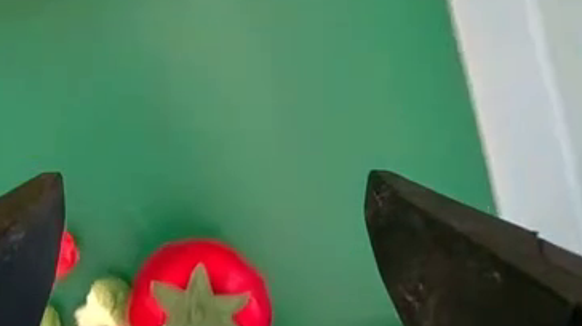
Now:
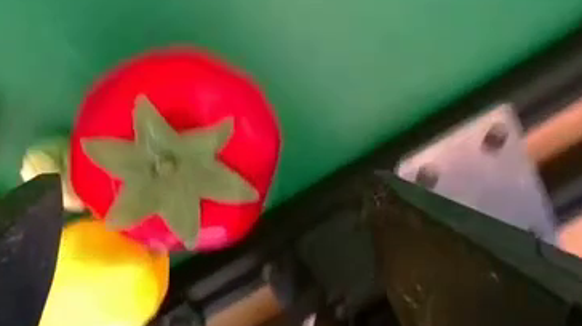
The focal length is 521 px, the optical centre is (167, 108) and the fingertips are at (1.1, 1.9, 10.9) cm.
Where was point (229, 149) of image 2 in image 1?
[241, 314]
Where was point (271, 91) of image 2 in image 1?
[270, 287]
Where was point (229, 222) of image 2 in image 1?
out of view
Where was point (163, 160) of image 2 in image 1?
[198, 310]
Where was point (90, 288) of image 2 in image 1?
out of view
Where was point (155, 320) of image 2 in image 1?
out of view
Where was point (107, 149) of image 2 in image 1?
[166, 292]
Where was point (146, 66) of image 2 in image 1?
[201, 245]
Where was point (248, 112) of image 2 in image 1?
[256, 295]
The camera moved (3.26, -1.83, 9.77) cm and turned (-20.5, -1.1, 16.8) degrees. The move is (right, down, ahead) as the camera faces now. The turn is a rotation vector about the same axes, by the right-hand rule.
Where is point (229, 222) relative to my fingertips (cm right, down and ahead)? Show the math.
In image 1: out of view, so can't triangulate
Depth by eye ≈ 15.7 cm
Right of the camera = (x − centre x) × depth ÷ focal length = (229 − 167) × 15.7 ÷ 521 = 1.9 cm
Down from the camera = (y − centre y) × depth ÷ focal length = (222 − 108) × 15.7 ÷ 521 = 3.4 cm
Offset = (right, down, depth) − fingertips = (1.9, 3.4, 15.7) − (1.1, 1.9, 10.9) = (0.8, 1.5, 4.8) cm
Between the fingers? no
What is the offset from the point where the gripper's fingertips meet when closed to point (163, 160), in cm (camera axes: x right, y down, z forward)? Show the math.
In image 1: (198, 310)
Lens distortion: small
Corrected for the turn = (198, 310) rotated by (20.5, 1.1, -16.8) degrees = (233, 99)
Shift in x = 233 − 163 = 70 px
Pixels from centre = 233 − 167 = 66 px
Depth = (focal length × move right − pixels from centre × move ahead) ÷ shift = (521 × 3.26 − 66 × 9.77) ÷ 70 = (1698.46 − 644.82) ÷ 70 = 1053.64 ÷ 70 = 15.1 cm
Right of the camera = (x − centre x) × depth ÷ focal length = (163 − 167) × 15.1 ÷ 521 = -0.1 cm
Down from the camera = (y − centre y) × depth ÷ focal length = (160 − 108) × 15.1 ÷ 521 = 1.5 cm
Offset = (right, down, depth) − fingertips = (-0.1, 1.5, 15.1) − (1.1, 1.9, 10.9) = (-1.2, -0.4, 4.2) cm
Between the fingers? no
